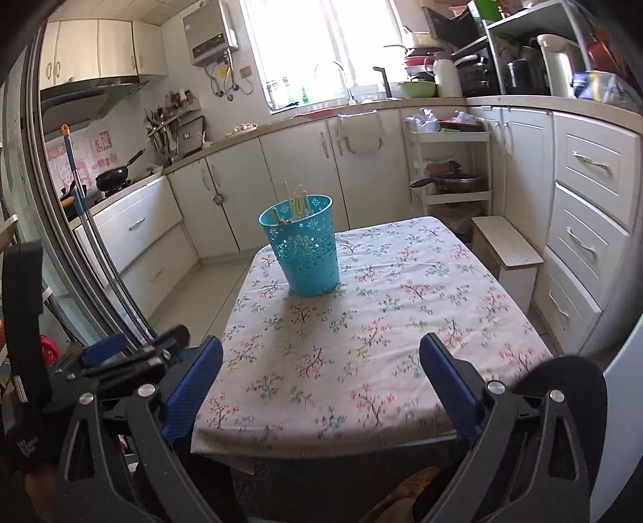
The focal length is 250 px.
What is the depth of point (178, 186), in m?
1.340
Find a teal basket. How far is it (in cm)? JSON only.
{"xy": [304, 248], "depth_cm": 39.3}
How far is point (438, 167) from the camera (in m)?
0.986
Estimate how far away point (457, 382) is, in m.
0.074
